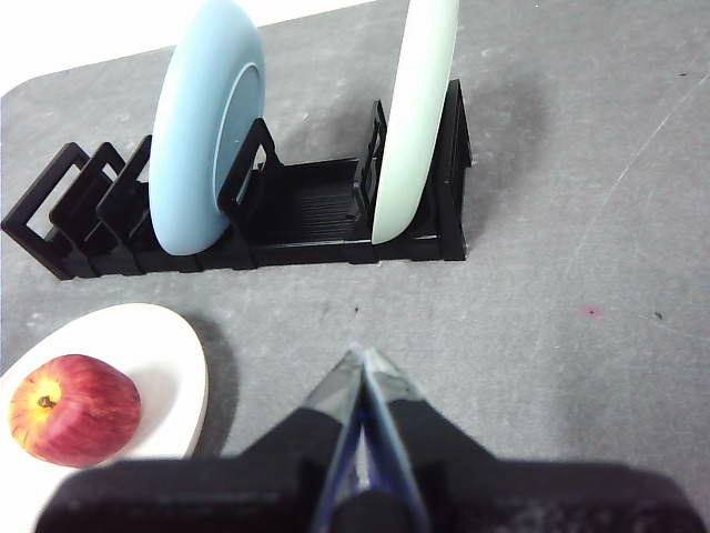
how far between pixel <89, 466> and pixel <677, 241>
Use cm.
42.4 cm or so.
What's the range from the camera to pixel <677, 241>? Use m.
Close to 0.340 m.
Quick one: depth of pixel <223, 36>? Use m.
The depth is 0.335 m.
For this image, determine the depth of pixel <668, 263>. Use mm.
The depth is 331 mm.
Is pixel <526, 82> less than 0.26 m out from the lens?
No.
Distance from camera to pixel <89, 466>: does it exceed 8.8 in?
Yes.
